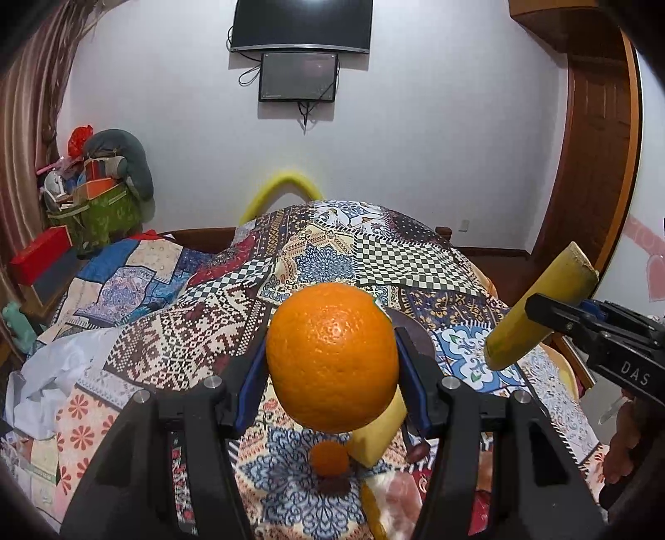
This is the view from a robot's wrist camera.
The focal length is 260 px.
Euclidean the yellow-green cane segment at <516, 332>–the patchwork bedspread at <174, 332>: 38.0 centimetres.
camera range to the patchwork bedspread at <174, 332>: 29.3 centimetres.
pixel <516, 108> depth value: 121.0 centimetres.
3D distance between pixel <277, 342> and the dark small fruit at <334, 484>: 18.4 centimetres.
the yellow-green cane segment at <516, 332> depth (from camera): 14.4 centimetres.
pixel <277, 342> camera depth: 8.7 centimetres.
pixel <520, 172> camera distance: 150.0 centimetres.
